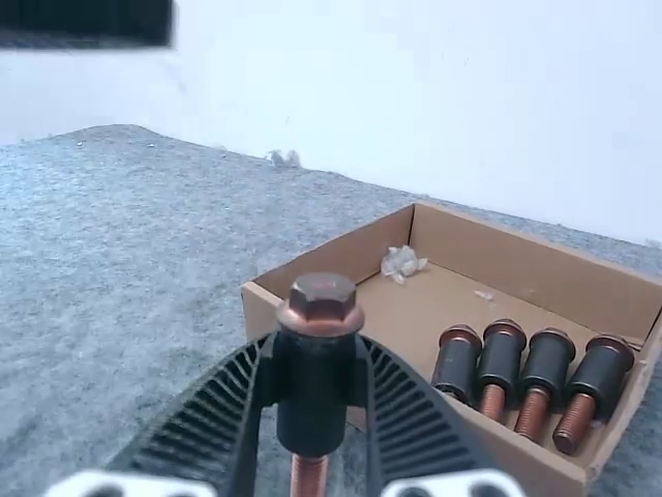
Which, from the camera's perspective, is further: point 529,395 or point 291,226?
point 291,226

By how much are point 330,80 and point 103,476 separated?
450mm

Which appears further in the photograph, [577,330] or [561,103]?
[561,103]

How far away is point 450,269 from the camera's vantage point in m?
0.326

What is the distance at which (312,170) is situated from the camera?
20.69 inches

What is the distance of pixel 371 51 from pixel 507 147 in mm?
152

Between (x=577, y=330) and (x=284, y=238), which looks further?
(x=284, y=238)

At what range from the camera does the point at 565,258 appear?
0.890 feet

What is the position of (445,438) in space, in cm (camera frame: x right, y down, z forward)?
(2.2, 3.5, 8.7)

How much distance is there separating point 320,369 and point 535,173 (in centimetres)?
35.9

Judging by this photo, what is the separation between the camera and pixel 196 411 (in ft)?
0.301

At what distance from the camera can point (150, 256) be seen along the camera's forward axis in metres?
0.347

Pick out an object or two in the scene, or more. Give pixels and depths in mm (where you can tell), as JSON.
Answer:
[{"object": "copper bolt", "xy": [322, 303], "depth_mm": 111}, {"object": "small white scrap", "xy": [401, 262], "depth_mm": 317}, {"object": "black sleeve", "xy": [311, 400], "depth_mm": 116}, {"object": "cardboard box", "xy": [311, 272]}]

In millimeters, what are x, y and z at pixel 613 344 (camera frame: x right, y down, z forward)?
(133, 46, 219)

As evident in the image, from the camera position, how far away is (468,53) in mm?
393

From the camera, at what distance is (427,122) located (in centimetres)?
43.9

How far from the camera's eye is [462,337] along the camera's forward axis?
9.06 inches

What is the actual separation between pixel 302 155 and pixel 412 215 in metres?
0.236
